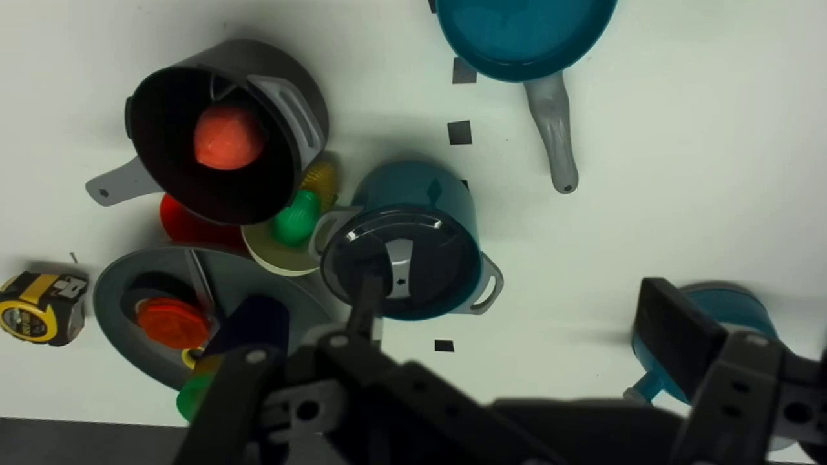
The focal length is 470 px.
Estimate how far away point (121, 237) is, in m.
0.461
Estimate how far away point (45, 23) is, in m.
0.347
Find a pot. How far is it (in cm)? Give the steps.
Location: (420, 184)
Edges: (325, 281), (475, 222)
Span in pixels = √((475 - 325)² + (281 - 222)²) = 161 px
Actual span ≈ 12.0 cm
Depth = focal length · actual span / span in pixels = 470 · 12.0 / 161 = 35.0 cm
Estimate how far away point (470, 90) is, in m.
0.355
